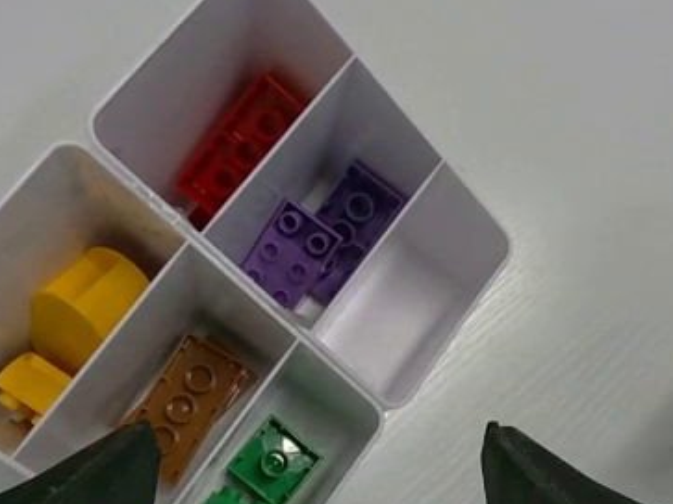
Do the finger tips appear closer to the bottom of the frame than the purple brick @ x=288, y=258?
Yes.
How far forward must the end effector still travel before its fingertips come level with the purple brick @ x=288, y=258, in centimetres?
~16.9 cm.
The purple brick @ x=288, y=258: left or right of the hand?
Left.
